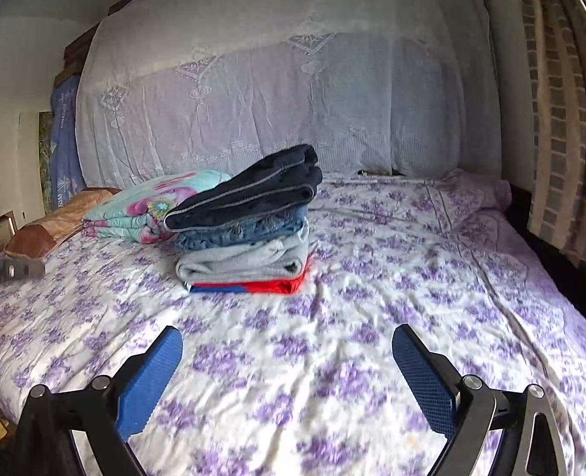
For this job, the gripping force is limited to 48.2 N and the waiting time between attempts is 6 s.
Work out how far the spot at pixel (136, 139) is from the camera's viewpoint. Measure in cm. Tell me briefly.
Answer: 96.5 centimetres.
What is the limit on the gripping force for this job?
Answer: 48.2 N
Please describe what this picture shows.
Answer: The picture shows a stack of folded clothes on a bed covered with a patterned sheet, with two gripper fingers visible in the foreground.
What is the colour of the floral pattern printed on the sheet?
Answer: The floral pattern is purple.
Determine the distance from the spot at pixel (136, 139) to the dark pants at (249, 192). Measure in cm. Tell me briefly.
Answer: 92.9 centimetres or so.
